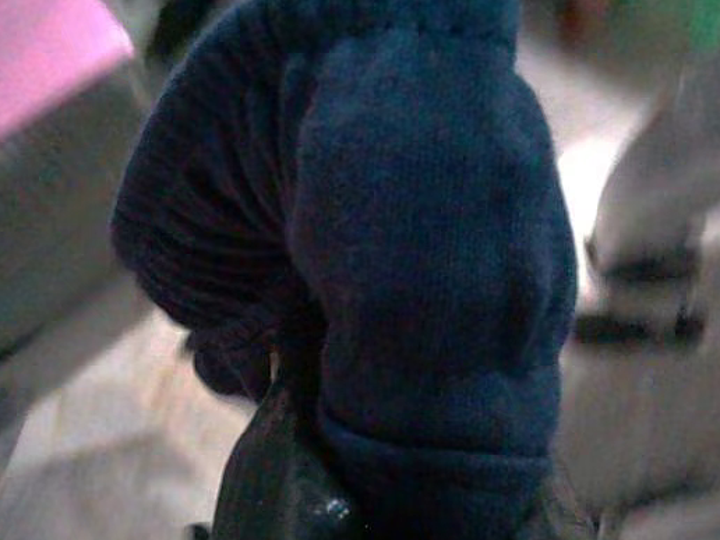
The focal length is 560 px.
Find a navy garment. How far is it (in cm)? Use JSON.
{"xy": [343, 159], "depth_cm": 5.9}
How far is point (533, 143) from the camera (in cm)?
6.1
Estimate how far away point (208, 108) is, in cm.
7.8
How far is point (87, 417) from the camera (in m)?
0.995
